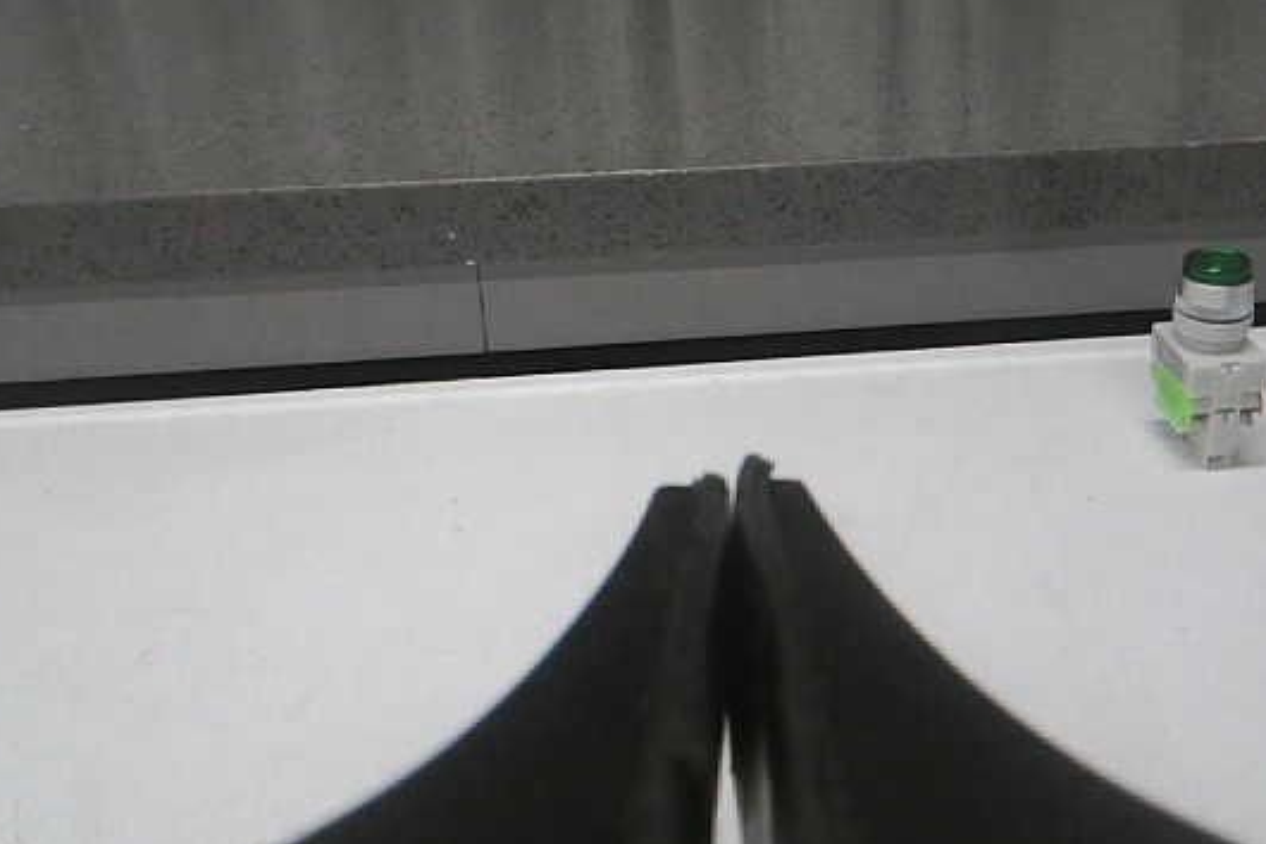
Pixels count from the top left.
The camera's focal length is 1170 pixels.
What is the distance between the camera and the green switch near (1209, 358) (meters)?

0.434 m

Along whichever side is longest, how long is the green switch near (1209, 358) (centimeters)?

8.4 cm

